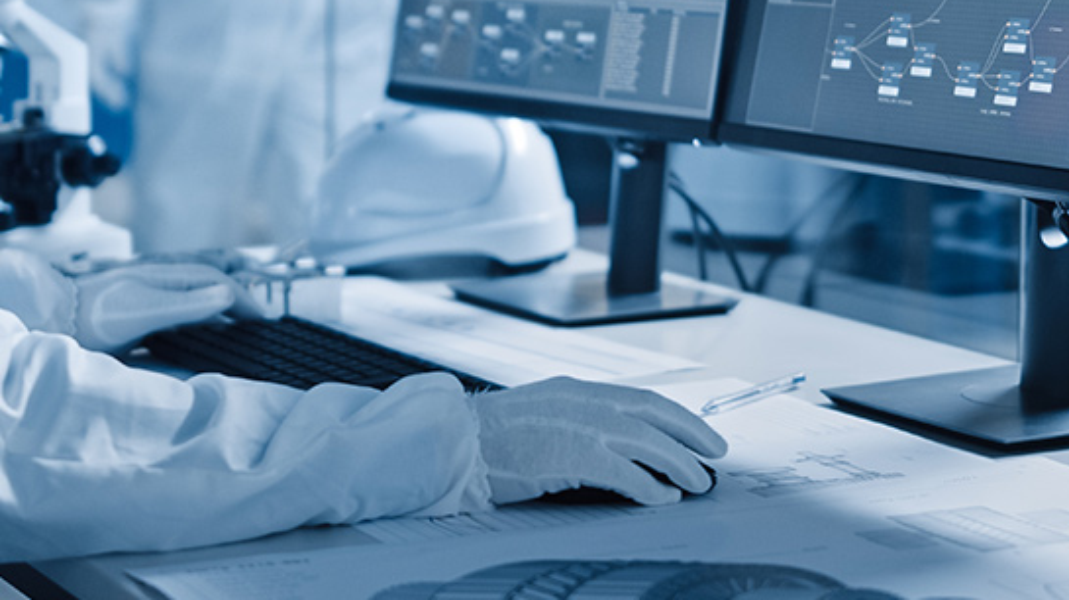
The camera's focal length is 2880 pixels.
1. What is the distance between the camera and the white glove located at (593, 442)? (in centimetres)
179.5 centimetres
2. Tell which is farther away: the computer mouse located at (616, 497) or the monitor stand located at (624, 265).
the monitor stand
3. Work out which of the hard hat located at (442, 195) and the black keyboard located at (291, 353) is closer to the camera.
the black keyboard
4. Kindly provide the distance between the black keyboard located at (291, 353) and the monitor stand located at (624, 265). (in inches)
16.3 inches
